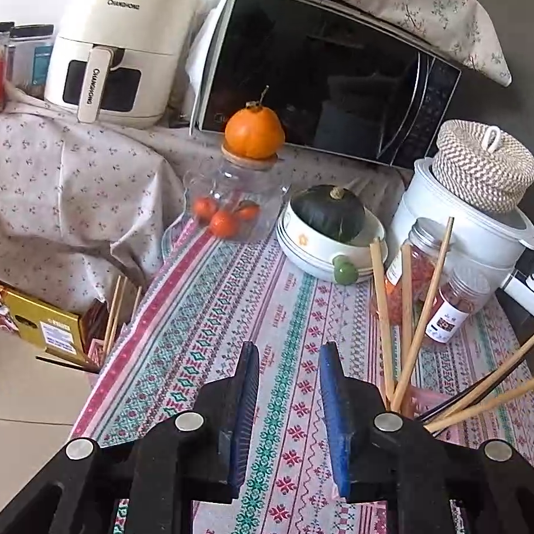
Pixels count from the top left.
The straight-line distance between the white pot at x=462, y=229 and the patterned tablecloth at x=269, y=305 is 28 cm.
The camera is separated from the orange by 45 cm.
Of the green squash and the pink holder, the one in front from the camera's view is the pink holder.
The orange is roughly 8 cm across.
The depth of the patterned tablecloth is 45 cm.
